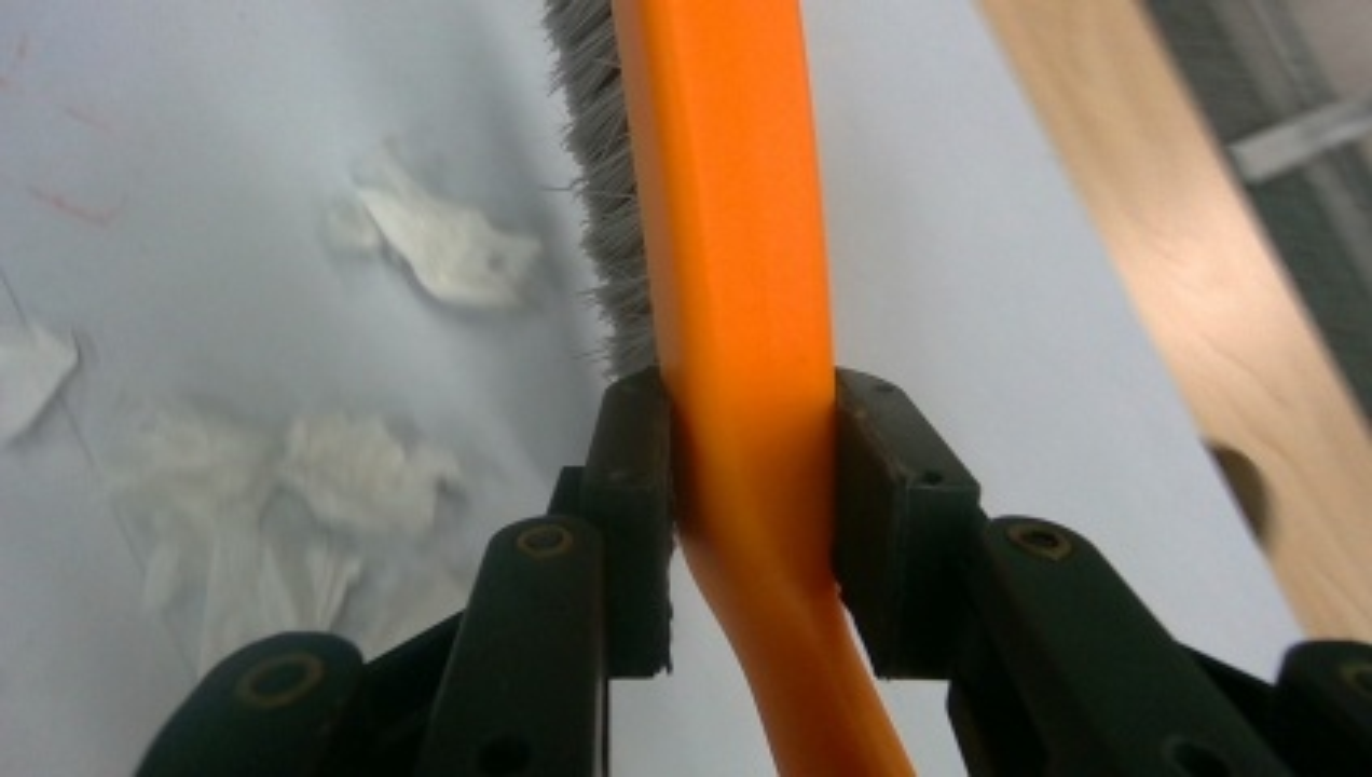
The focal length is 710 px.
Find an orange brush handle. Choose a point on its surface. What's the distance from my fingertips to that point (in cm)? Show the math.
Where the fingertips would meet: at (740, 428), depth: about 11.2 cm
Orange brush handle: at (716, 92), depth: about 8.5 cm
Ahead = object depth - fingertip depth = 8.5 - 11.2 = -2.7 cm
Right of the fingertips: about -0.5 cm
Down from the fingertips: about -4.2 cm
Distance = sqrt(ahead^2 + right^2 + down^2) = sqrt((-2.7)^2 + (-0.5)^2 + (-4.2)^2) = 5.0 cm
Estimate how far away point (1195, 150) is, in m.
0.291
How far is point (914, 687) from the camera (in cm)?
20.7
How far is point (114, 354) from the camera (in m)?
0.169
